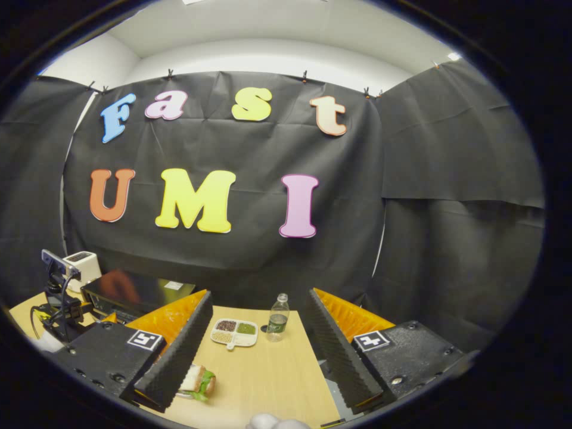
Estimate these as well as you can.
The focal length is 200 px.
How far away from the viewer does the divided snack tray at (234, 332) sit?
51.7 centimetres
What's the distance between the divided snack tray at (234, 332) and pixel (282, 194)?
64.6 centimetres
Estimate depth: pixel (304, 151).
82.7 centimetres
